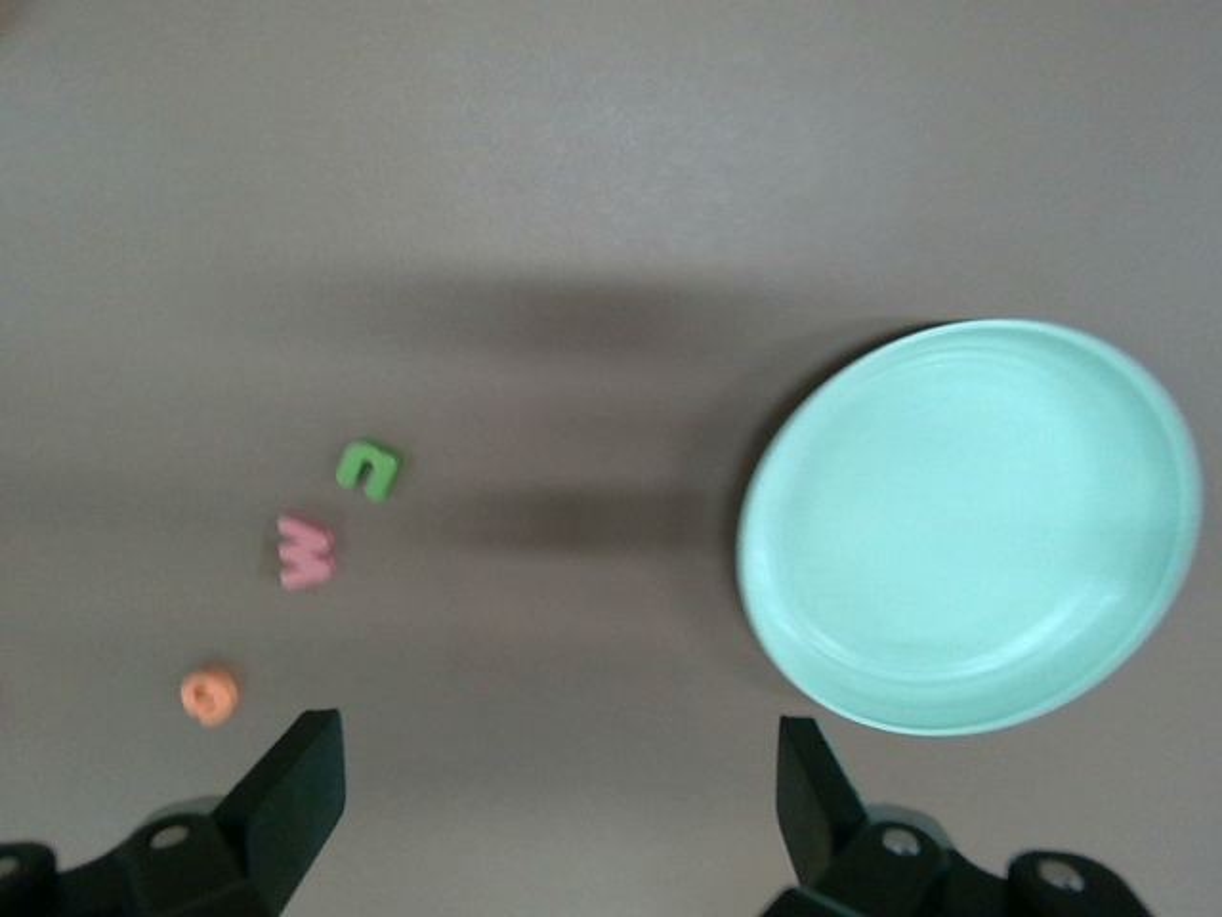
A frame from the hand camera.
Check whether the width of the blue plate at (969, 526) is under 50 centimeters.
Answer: Yes
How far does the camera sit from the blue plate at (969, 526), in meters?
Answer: 0.342 meters
